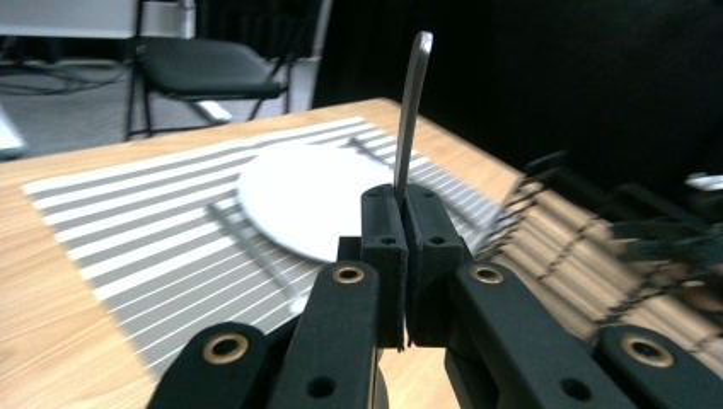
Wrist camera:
<question>Between the spot at 606,161 and the spot at 41,345, which is at greater depth? Reply in plain English.</question>
<answer>Of the two, the spot at 606,161 and the spot at 41,345, the farther is the spot at 606,161.</answer>
<question>Is it the spot at 156,132 or the spot at 507,278 that's farther from the camera? Reply in plain English.</question>
<answer>Between the spot at 156,132 and the spot at 507,278, the greater distance from the camera belongs to the spot at 156,132.</answer>
<question>From the camera's point of view, which is nearer: the spot at 367,140 or the spot at 459,121? Reply in plain English.</question>
<answer>Between the spot at 459,121 and the spot at 367,140, the nearer to the camera turns out to be the spot at 367,140.</answer>
